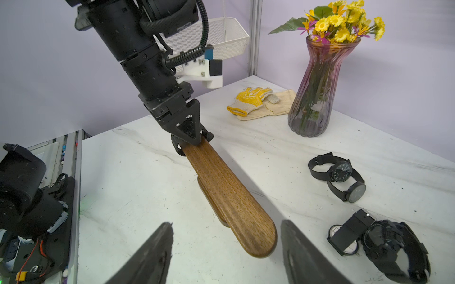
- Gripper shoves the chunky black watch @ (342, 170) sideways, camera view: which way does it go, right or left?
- Right.
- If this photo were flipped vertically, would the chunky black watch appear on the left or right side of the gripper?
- Right.
